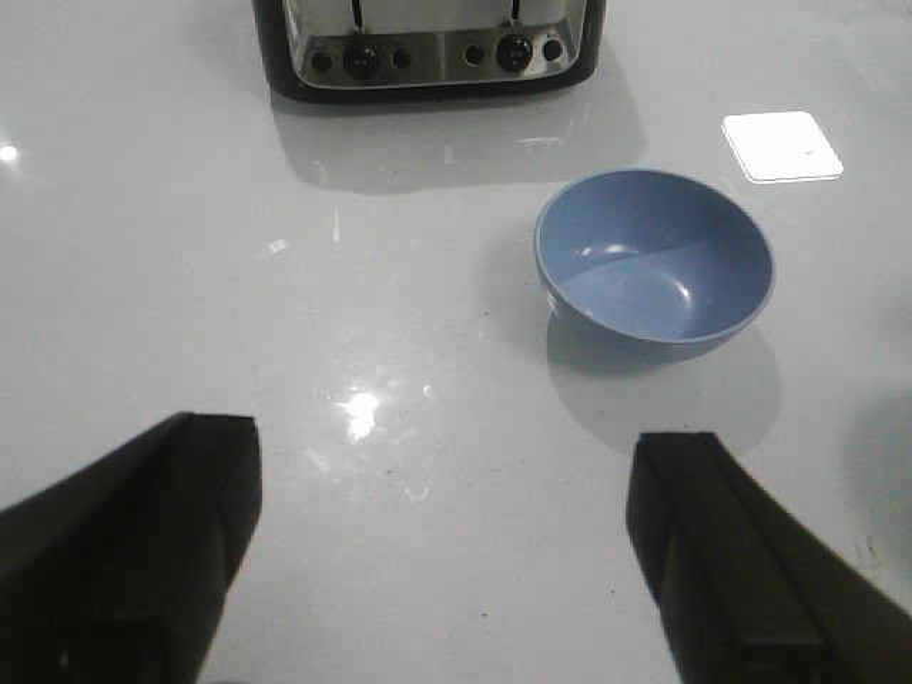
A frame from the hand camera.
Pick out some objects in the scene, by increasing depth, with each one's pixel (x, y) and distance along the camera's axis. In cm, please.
- blue bowl: [641, 264], 46.3 cm
- silver and black toaster: [314, 50], 52.3 cm
- white square sticker: [770, 147], 54.9 cm

